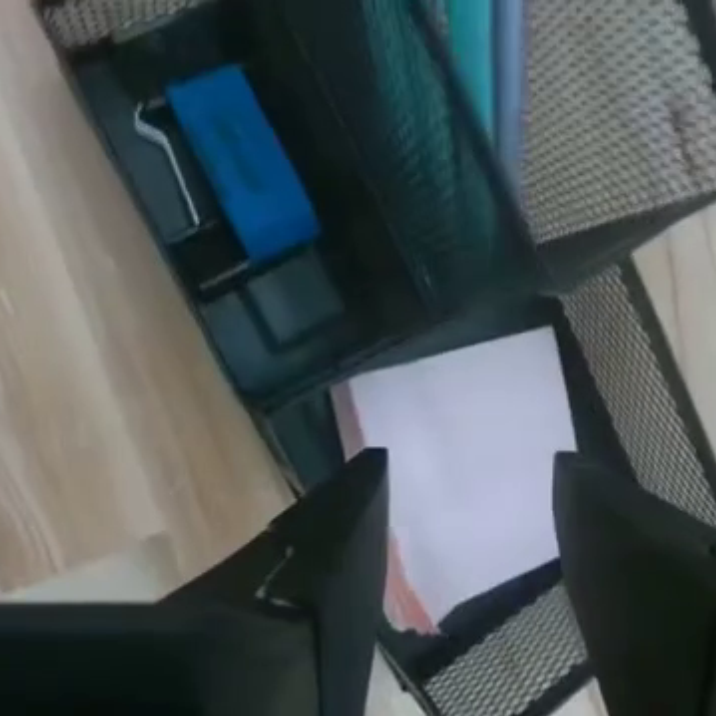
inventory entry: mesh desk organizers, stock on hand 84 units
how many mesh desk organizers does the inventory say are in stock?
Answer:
the inventory lists 84 units in stock.
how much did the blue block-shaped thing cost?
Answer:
can't tell from the photo
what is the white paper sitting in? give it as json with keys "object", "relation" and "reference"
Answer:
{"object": "white paper", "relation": "in", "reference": "black mesh organizer"}
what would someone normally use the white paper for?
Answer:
writing notes
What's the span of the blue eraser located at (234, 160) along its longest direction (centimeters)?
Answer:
My estimate is 5.0 centimetres.
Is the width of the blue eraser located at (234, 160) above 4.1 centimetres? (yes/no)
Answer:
no
